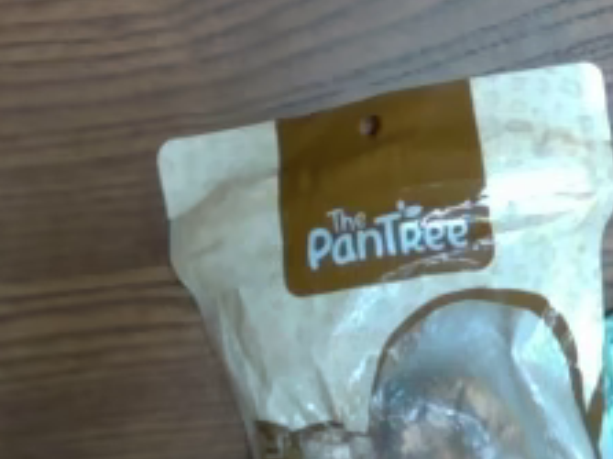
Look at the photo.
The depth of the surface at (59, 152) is 33 cm.
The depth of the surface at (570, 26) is 32 cm.
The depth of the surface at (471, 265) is 29 cm.
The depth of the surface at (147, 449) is 33 cm.
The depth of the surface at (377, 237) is 29 cm.
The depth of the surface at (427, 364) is 29 cm.
